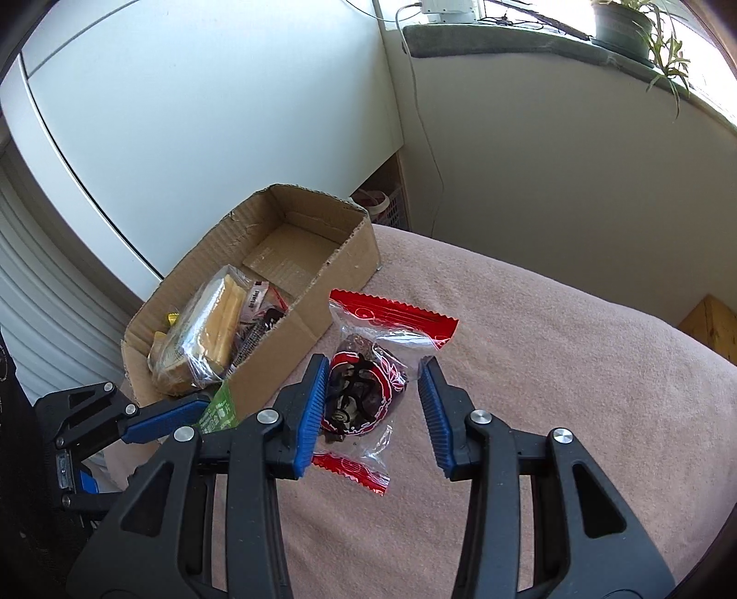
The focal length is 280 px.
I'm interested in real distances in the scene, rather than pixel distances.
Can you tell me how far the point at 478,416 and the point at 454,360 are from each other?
0.13 meters

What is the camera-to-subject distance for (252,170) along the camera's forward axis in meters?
0.37

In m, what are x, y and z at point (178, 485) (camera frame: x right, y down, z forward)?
(-0.047, 0.048, 0.045)

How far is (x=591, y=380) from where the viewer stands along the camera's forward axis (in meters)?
0.16

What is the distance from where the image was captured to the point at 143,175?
9.28 inches

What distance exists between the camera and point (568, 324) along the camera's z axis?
19.5 centimetres

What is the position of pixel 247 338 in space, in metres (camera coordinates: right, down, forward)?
(-0.090, 0.035, 0.193)

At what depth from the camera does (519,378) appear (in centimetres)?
18.4

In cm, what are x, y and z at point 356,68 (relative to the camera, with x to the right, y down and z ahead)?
(-2.6, -44.0, 43.5)

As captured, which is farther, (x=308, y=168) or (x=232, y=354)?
(x=308, y=168)

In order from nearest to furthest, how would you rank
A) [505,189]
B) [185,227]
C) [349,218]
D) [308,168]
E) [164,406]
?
[164,406] < [349,218] < [185,227] < [308,168] < [505,189]

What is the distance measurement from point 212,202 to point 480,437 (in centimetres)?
40.0

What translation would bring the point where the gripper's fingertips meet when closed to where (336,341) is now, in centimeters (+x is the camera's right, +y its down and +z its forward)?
(-2.9, 0.6, 10.9)

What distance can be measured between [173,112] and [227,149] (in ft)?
0.34

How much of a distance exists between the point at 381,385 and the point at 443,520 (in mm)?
131

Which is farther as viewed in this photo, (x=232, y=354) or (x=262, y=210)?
(x=262, y=210)

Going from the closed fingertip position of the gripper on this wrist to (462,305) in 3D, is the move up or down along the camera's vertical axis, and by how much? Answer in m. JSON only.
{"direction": "up", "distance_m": 0.025}

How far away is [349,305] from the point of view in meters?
0.12

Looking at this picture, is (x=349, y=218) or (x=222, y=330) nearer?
(x=222, y=330)

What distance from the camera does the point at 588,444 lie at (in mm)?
137

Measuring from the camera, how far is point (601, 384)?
158 mm

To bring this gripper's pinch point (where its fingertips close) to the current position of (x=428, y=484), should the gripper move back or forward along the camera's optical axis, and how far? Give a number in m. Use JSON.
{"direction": "forward", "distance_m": 0.027}

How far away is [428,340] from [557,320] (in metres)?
0.16

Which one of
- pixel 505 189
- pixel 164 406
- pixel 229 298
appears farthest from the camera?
pixel 505 189

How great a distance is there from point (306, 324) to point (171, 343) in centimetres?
13.3

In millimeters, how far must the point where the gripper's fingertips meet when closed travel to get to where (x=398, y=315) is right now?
31

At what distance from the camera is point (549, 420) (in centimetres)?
15.9
